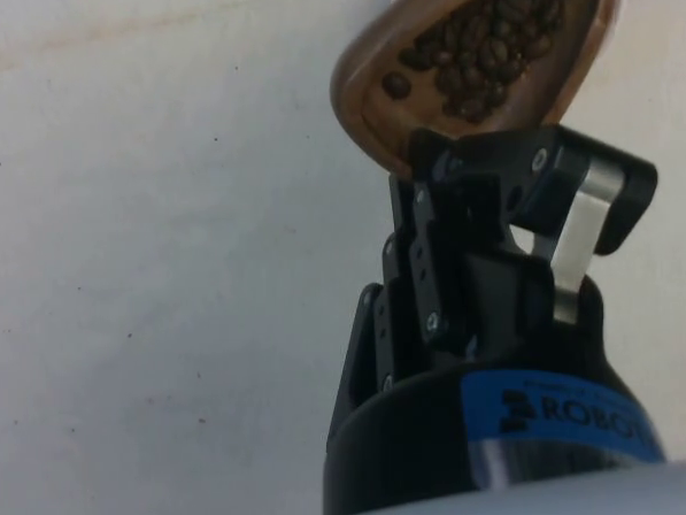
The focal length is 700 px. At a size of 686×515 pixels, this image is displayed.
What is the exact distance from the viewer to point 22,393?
53.9 cm

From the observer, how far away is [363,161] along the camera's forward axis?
45.8cm

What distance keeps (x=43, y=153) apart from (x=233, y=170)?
0.409 ft

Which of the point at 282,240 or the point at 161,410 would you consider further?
the point at 161,410

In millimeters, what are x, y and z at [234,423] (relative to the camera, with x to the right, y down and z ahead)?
(-84, 130, 544)

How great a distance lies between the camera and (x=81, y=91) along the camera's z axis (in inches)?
17.56

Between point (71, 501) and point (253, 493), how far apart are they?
6.00 inches

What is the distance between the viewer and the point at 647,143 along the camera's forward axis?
44.8 centimetres

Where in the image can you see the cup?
(476, 64)

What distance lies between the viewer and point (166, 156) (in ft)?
1.51

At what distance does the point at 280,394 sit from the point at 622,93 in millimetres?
316

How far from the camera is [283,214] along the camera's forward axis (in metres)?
0.47

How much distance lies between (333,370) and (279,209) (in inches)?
5.21

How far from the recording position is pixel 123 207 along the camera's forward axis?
1.562 ft

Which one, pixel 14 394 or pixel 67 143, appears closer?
pixel 67 143

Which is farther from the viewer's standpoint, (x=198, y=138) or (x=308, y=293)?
(x=308, y=293)

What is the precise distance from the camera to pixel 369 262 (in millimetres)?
486

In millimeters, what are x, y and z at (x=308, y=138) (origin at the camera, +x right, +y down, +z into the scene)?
(-22, -77, 454)
